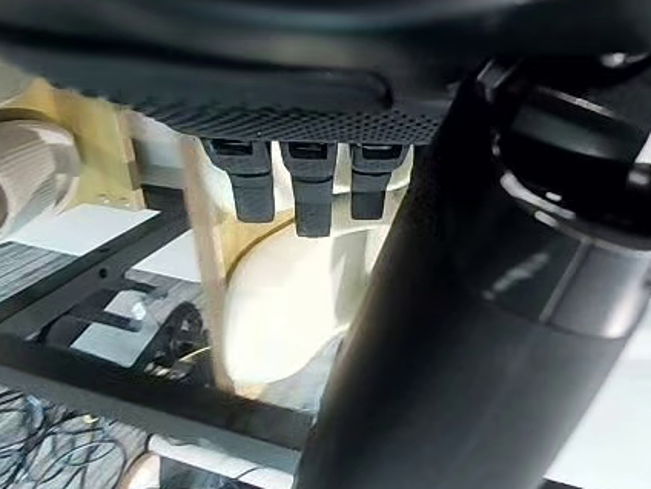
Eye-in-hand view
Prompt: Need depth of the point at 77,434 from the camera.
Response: Close to 1.029 meters.

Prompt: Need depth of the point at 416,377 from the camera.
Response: Close to 0.061 meters.

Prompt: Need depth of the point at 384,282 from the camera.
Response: Close to 0.065 meters.

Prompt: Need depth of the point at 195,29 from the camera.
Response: Close to 0.054 meters.

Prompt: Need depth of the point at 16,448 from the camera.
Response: Close to 0.909 meters.

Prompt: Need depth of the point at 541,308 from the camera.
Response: Close to 0.049 meters.

